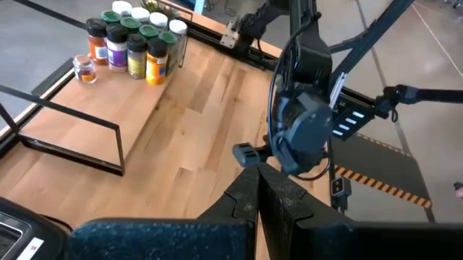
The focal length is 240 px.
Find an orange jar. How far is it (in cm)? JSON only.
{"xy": [156, 55], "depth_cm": 53.8}
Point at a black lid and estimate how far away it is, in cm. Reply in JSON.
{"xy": [95, 24], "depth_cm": 51.5}
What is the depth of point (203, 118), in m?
0.654
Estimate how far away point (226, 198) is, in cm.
6.9
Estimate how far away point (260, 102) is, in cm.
76.9
